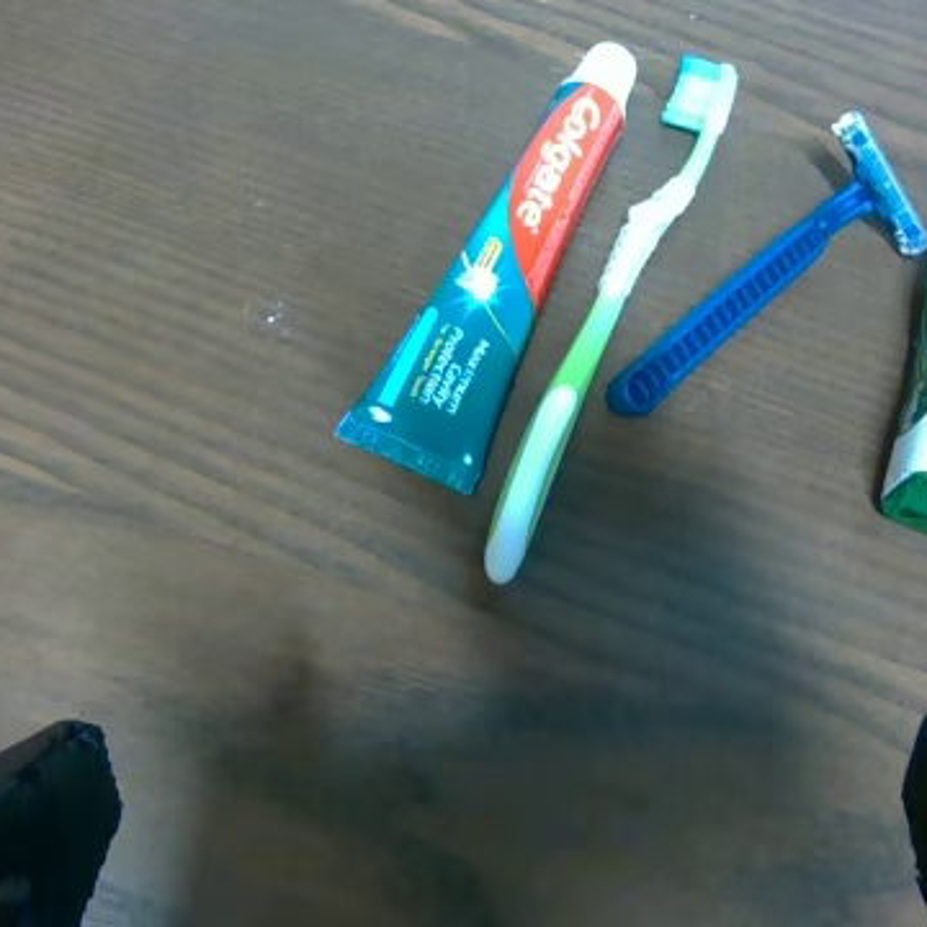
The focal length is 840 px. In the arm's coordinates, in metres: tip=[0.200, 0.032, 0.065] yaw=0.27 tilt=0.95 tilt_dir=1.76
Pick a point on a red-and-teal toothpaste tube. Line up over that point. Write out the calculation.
Red-and-teal toothpaste tube: pixel (423, 415)
Where the gripper would land: (441, 821)
Gap right in the image ≈ -0.008 m
Gap up in the image ≈ 0.086 m
Image right, in the arm's axes = (cos(yaw), sin(yaw)) = (cos(0.27), sin(0.27)) = (0.964, 0.267)
Image up, in the arm's axes = (-sin(yaw), cos(yaw)) = (-0.267, 0.964)
Move = gap right * image right + gap up * image up = -0.008 * (0.964, 0.267) + 0.086 * (-0.267, 0.964) = (-0.031, 0.081) m
New position = tip + move = (0.200, 0.032) + (-0.031, 0.081) = (0.169, 0.113) m
Length of the move = sqrt((-0.031)^2 + 0.081^2) = 0.087 m
Already lined up (within 0.02 m)? 0.087 >= 0.02, so no
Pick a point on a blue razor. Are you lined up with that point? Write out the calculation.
Blue razor: pixel (876, 194)
Where the gripper would land: (441, 821)
Gap right in the image ≈ 0.117 m
Gap up in the image ≈ 0.165 m
Image right, in the arm's axes = (cos(yaw), sin(yaw)) = (cos(0.27), sin(0.27)) = (0.964, 0.267)
Image up, in the arm's axes = (-sin(yaw), cos(yaw)) = (-0.267, 0.964)
Move = gap right * image right + gap up * image up = 0.117 * (0.964, 0.267) + 0.165 * (-0.267, 0.964) = (0.069, 0.190) m
New position = tip + move = (0.200, 0.032) + (0.069, 0.190) = (0.269, 0.222) m
Length of the move = sqrt(0.069^2 + 0.190^2) = 0.202 m
Lined up (within 0.02 m)? 0.202 >= 0.02, so no
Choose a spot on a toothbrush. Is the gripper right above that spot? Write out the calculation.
Toothbrush: pixel (704, 91)
Where the gripper would land: (441, 821)
Gap right in the image ≈ 0.073 m
Gap up in the image ≈ 0.207 m
Image right, in the arm's axes = (cos(yaw), sin(yaw)) = (cos(0.27), sin(0.27)) = (0.964, 0.267)
Image up, in the arm's axes = (-sin(yaw), cos(yaw)) = (-0.267, 0.964)
Move = gap right * image right + gap up * image up = 0.073 * (0.964, 0.267) + 0.207 * (-0.267, 0.964) = (0.015, 0.219) m
New position = tip + move = (0.200, 0.032) + (0.015, 0.219) = (0.215, 0.251) m
Length of the move = sqrt(0.015^2 + 0.219^2) = 0.220 m
Lined up (within 0.02 m)? 0.220 >= 0.02, so no
